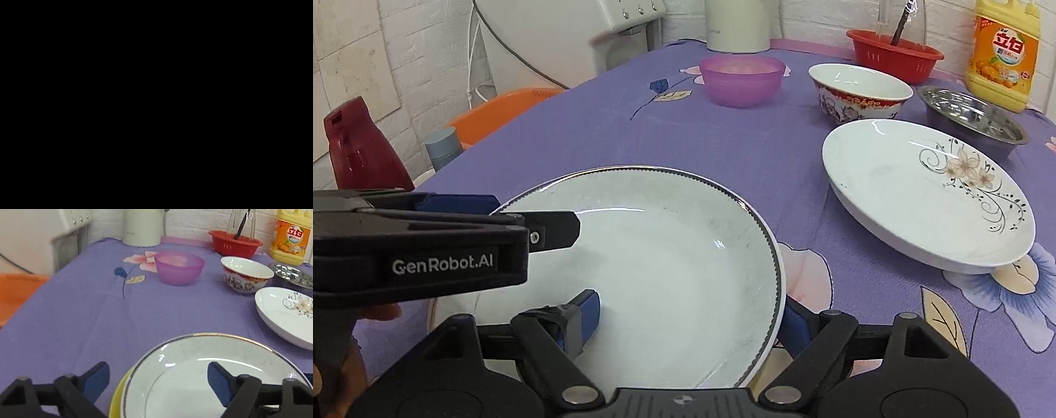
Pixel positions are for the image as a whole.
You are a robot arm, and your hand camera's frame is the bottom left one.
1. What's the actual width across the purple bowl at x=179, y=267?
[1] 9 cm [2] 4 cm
1
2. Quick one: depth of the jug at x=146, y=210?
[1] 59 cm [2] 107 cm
1
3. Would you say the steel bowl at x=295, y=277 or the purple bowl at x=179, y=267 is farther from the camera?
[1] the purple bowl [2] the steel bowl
2
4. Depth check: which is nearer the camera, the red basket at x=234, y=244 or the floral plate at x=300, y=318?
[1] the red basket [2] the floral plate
2
